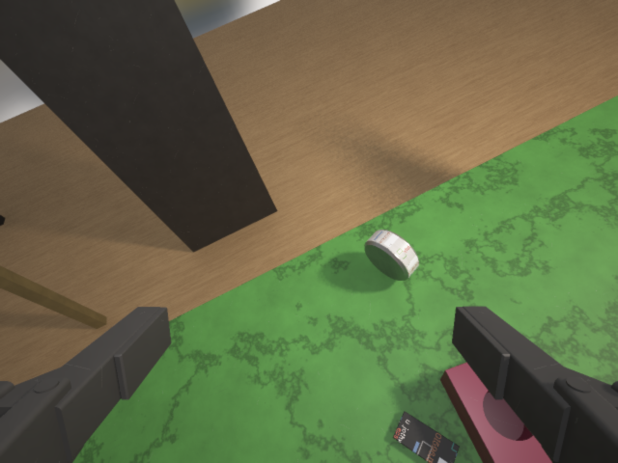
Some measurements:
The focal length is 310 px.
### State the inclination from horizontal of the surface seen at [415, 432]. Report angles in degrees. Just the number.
0

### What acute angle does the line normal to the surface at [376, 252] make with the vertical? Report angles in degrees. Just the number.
89

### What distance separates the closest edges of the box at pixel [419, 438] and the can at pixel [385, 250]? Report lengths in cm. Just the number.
17.6

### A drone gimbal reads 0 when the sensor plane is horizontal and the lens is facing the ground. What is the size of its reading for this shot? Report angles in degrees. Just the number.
38

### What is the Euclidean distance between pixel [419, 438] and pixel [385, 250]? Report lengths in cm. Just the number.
23.7

